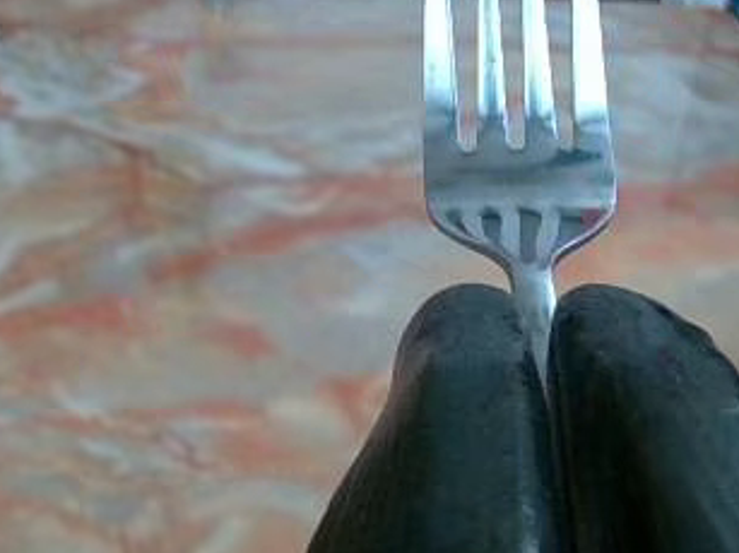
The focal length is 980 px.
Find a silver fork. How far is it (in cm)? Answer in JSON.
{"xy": [528, 200], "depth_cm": 11.9}
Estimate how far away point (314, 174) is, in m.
0.446
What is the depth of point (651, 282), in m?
0.362
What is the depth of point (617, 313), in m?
0.086
